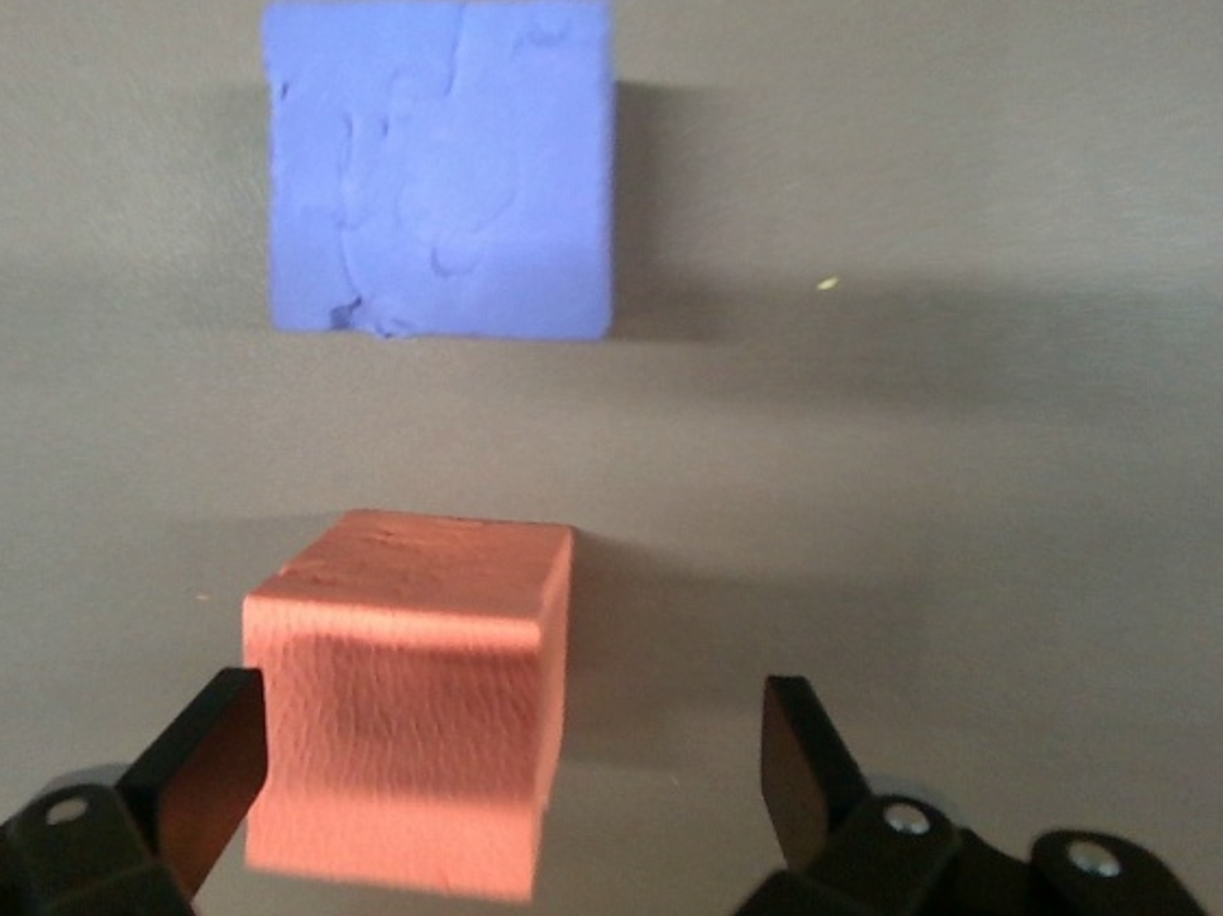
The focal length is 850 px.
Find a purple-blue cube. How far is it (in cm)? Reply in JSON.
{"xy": [442, 127], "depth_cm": 15.0}
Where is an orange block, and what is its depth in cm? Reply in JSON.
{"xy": [410, 642], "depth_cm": 16.1}
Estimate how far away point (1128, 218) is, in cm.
19.6
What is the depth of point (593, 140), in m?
0.147
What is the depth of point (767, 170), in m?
0.202
